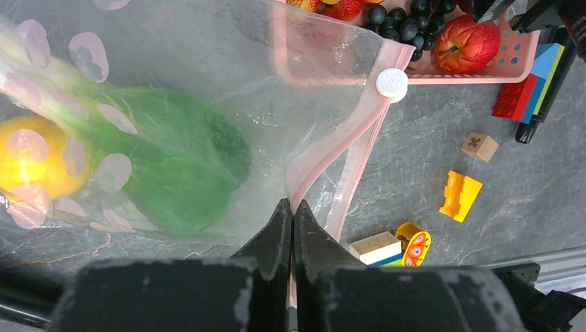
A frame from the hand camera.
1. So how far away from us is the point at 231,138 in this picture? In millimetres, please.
That's 316 millimetres.
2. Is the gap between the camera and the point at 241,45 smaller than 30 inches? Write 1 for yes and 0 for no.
1
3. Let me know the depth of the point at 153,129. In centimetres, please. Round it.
I'd say 29 centimetres.
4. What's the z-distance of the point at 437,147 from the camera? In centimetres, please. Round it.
I'd estimate 42 centimetres.
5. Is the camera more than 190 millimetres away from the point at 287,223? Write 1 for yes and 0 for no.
0
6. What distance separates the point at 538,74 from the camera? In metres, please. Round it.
0.41 metres, roughly.
